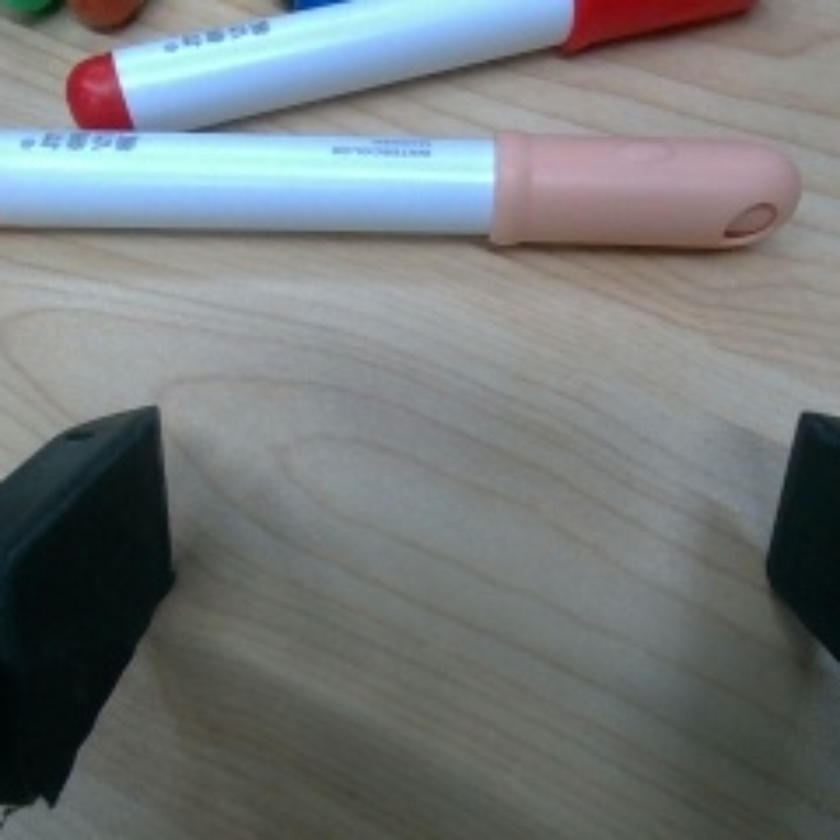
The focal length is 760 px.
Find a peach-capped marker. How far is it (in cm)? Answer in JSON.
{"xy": [516, 187], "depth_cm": 11.4}
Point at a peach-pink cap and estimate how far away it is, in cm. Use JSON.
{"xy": [593, 190], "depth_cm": 11.4}
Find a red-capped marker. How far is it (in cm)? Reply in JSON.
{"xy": [197, 78], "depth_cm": 12.8}
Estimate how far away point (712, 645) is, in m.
0.097
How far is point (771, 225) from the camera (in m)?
0.117
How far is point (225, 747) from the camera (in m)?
0.093
